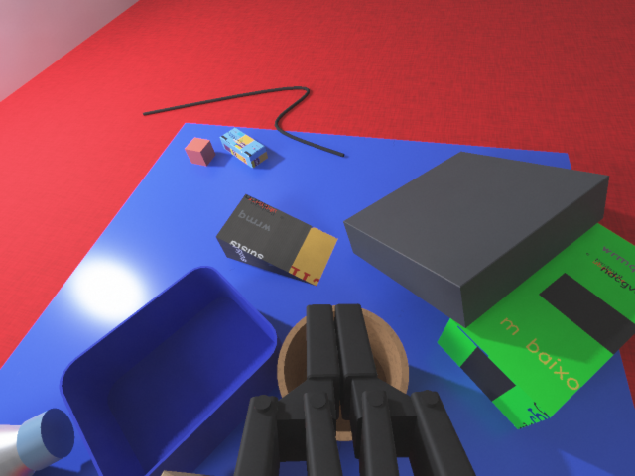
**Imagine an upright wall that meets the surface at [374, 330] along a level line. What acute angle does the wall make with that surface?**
5 degrees.

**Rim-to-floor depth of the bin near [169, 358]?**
0.048 metres.

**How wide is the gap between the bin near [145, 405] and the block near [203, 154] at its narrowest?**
0.173 metres.

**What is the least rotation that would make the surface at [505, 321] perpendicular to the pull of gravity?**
0 degrees.

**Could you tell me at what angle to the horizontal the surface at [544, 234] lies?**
66 degrees.

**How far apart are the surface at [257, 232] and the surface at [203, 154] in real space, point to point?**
0.142 metres.

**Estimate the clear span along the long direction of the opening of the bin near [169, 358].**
0.112 metres.

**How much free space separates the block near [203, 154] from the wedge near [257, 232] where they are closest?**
0.101 metres.

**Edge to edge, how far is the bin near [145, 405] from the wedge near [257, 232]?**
0.034 metres.

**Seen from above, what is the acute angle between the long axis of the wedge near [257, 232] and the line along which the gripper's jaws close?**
24 degrees.

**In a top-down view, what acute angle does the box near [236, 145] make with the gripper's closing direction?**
46 degrees.

